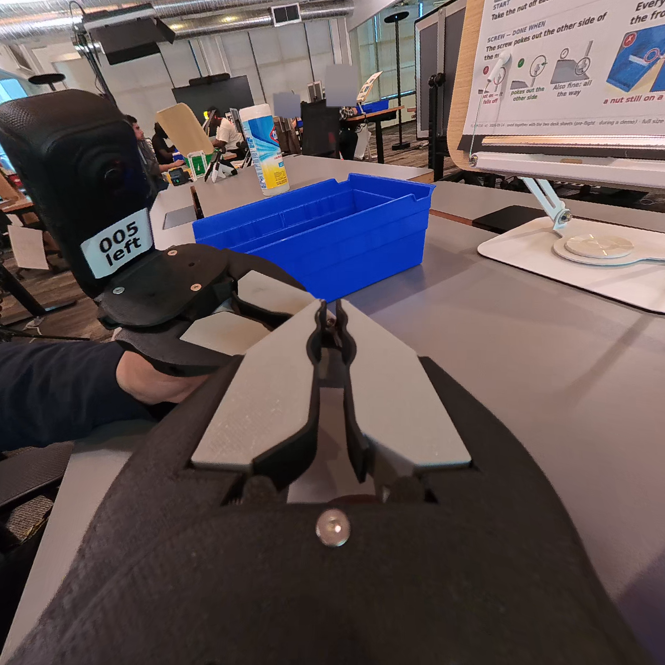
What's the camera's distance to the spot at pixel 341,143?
around 416.8 cm

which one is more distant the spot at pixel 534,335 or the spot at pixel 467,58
the spot at pixel 467,58

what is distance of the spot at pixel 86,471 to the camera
around 24.1 cm

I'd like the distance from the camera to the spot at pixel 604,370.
around 22.5 cm

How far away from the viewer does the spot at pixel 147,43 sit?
around 117.4 cm

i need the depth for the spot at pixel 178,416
around 7.4 cm

